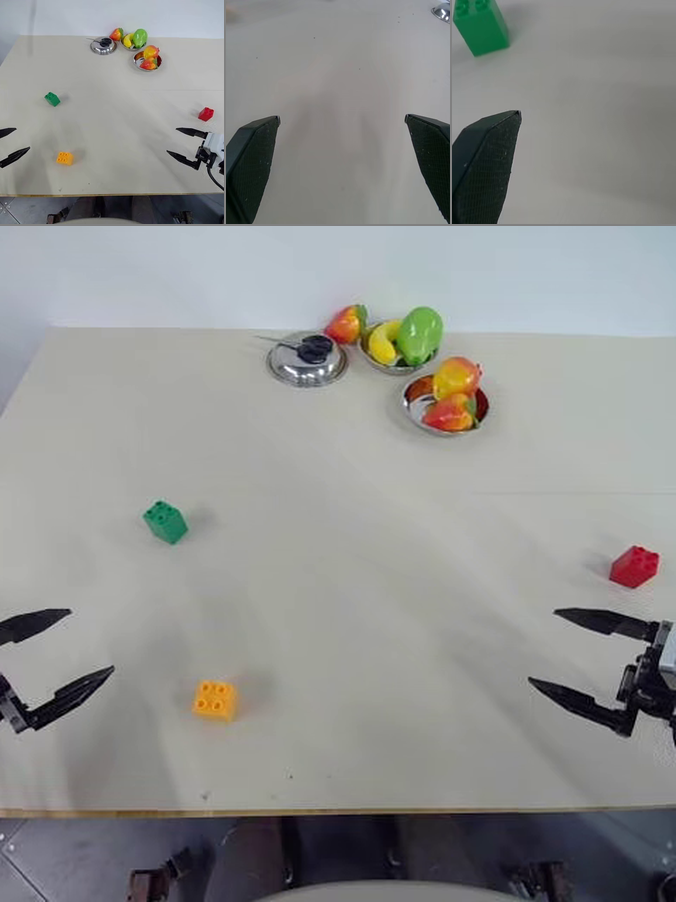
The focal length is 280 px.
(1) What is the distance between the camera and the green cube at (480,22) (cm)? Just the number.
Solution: 24.6
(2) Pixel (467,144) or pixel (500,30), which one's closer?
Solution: pixel (467,144)
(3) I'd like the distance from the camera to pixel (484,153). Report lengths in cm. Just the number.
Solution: 7.3
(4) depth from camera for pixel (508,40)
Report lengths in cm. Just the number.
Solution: 27.4
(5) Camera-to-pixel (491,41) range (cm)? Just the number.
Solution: 26.1
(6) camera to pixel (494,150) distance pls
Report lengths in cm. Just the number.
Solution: 7.9
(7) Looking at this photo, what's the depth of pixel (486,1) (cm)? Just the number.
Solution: 24.7
